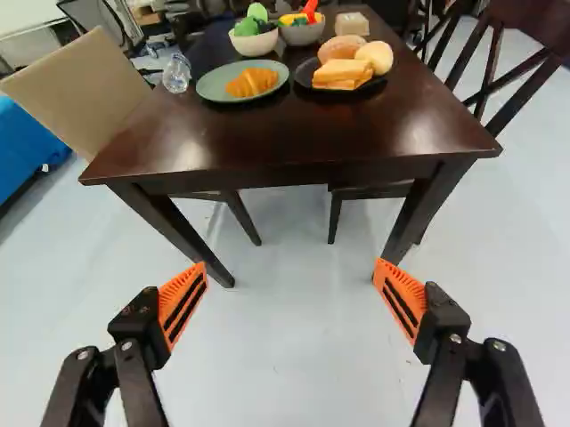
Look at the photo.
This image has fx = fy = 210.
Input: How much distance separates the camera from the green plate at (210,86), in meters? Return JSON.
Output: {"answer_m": 0.587}
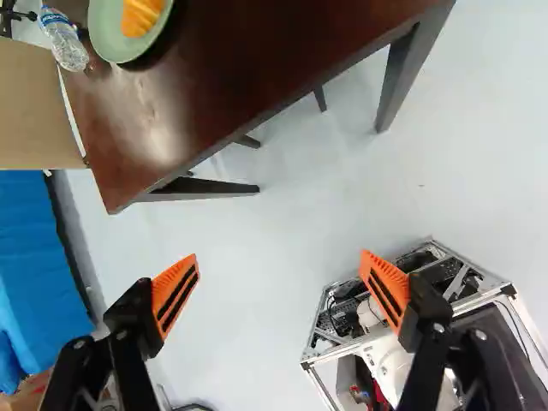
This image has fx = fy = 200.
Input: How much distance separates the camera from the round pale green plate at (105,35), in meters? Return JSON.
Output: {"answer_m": 0.425}
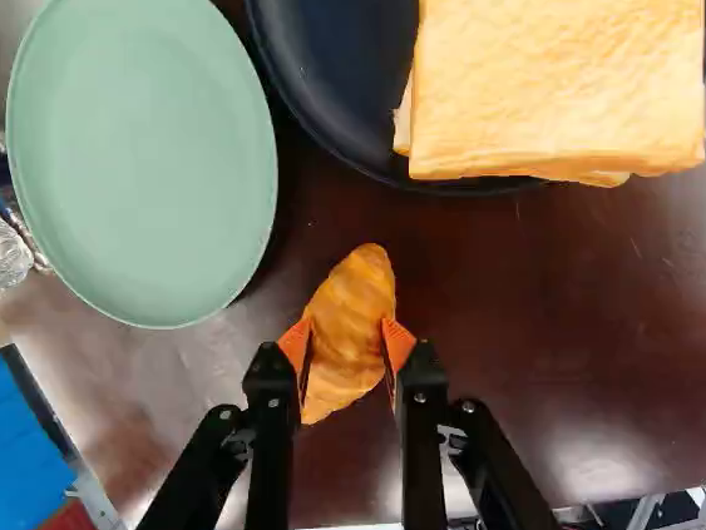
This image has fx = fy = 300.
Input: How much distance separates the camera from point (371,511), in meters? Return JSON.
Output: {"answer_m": 0.252}
